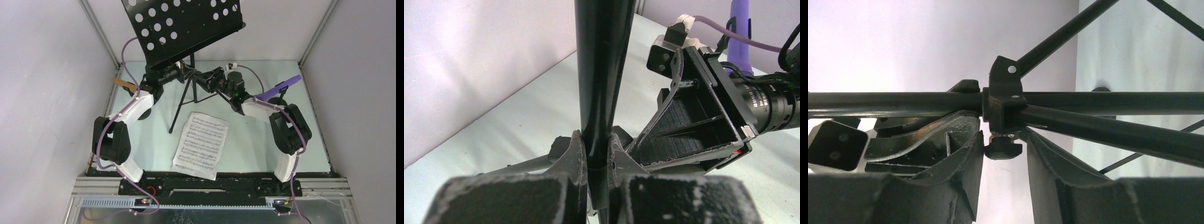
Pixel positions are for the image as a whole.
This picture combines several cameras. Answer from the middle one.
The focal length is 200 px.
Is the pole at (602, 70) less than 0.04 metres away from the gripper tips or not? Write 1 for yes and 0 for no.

0

